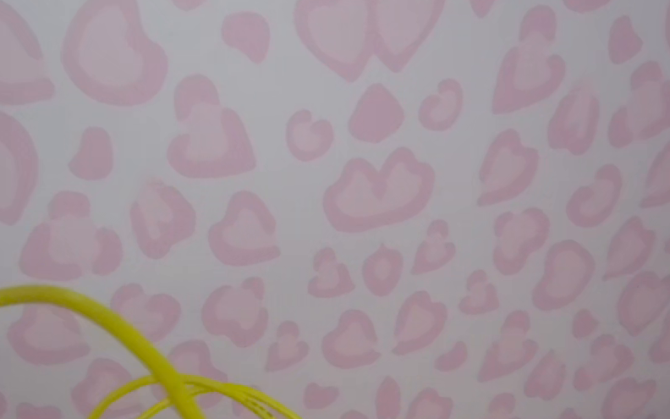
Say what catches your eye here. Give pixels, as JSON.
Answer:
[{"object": "yellow cables", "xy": [33, 291]}]

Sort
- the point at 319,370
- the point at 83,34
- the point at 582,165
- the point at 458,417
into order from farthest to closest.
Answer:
1. the point at 458,417
2. the point at 582,165
3. the point at 319,370
4. the point at 83,34

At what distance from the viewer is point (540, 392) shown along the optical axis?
2.158 feet

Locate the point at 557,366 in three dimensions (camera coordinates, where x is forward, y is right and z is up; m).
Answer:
(0.653, 0.243, -0.168)

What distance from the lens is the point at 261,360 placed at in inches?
20.40

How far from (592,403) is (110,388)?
0.55 metres

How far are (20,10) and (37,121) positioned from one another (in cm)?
6.7

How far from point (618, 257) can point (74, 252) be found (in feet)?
1.76

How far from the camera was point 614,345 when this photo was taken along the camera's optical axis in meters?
0.67

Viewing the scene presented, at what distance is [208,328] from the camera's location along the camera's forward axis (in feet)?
1.61

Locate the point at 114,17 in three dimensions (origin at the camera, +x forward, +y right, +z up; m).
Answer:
(0.405, -0.156, 0.122)

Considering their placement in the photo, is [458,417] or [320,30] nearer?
[320,30]

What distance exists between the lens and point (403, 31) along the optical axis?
19.13 inches

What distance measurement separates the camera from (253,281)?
1.624ft

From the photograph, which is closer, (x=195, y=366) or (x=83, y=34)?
(x=83, y=34)

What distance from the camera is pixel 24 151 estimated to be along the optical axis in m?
0.40

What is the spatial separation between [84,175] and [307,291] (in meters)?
0.21

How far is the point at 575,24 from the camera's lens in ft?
1.76
